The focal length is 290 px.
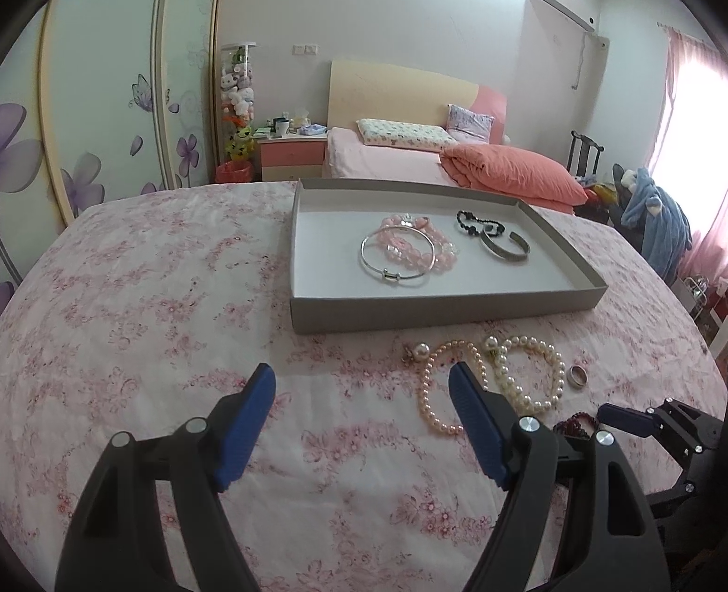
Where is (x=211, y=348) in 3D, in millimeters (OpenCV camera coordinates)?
(-106, 37, 179)

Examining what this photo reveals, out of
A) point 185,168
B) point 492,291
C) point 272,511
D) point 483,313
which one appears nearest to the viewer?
point 272,511

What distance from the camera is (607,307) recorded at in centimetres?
26.5

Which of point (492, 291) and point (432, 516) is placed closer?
point (432, 516)

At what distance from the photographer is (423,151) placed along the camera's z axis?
1.678 metres

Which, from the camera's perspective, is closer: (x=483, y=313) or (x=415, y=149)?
(x=483, y=313)

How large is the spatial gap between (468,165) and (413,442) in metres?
1.383

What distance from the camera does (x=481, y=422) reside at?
8.0 centimetres

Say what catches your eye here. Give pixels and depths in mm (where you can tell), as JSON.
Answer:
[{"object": "pink bead bracelet", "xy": [411, 238]}, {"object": "nightstand", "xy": [294, 153], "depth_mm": 1727}, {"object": "black bead bracelet", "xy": [476, 221]}, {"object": "bed", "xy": [411, 158], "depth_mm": 1521}, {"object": "pink floral cloth", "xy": [154, 294], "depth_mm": 206}, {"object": "silver bangle", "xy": [397, 259]}]

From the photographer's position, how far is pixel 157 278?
22.1 cm

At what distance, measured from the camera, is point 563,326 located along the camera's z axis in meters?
0.233

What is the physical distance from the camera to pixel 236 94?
4.755 feet

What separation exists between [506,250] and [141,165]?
4.741 feet

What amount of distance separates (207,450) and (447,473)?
0.129 m

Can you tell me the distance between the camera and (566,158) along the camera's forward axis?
7.540 ft

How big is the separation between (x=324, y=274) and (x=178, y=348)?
0.135 meters

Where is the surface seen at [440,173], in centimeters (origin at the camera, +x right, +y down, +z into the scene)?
(41.4, -66.4, 141.8)

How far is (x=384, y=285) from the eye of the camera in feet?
0.800
